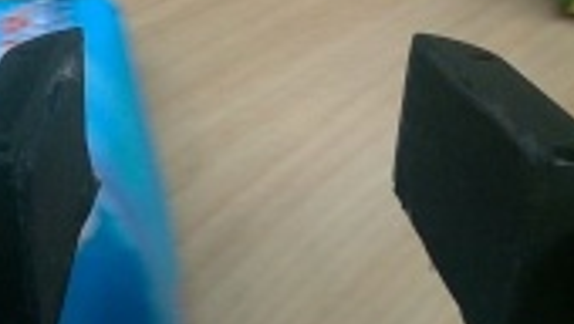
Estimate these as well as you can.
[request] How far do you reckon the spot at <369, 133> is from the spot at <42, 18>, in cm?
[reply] 11.6 cm
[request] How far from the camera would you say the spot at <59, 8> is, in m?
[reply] 0.192 m
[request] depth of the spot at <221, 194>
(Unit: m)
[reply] 0.238 m
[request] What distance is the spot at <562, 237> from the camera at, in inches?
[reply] 3.1 in
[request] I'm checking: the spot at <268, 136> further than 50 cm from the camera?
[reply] No
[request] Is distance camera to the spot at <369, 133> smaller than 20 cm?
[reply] No
